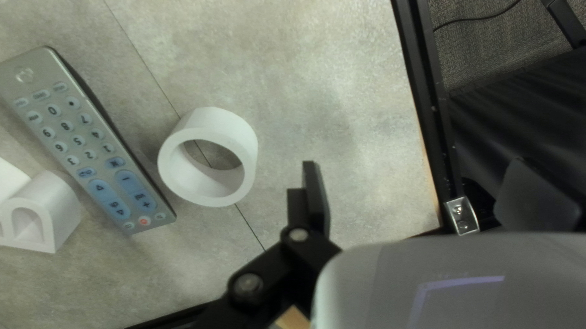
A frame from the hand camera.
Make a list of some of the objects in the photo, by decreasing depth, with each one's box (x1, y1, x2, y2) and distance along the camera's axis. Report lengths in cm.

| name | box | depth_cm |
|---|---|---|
| white plastic part | [157, 107, 258, 207] | 24.3 |
| white plastic part | [0, 158, 81, 253] | 23.9 |
| gray remote control | [0, 47, 176, 234] | 21.2 |

